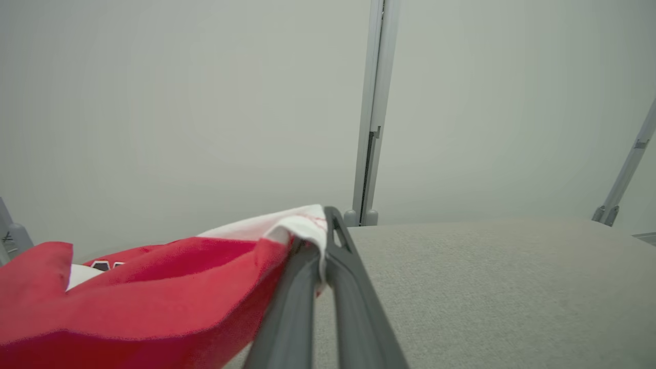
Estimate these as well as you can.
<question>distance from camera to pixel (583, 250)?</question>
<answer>0.432 m</answer>
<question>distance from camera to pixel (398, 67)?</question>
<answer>0.650 m</answer>
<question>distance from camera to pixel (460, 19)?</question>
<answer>0.620 m</answer>
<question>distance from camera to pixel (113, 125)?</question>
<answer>0.598 m</answer>
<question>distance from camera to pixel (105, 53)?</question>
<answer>0.537 m</answer>
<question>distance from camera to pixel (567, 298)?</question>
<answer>0.315 m</answer>
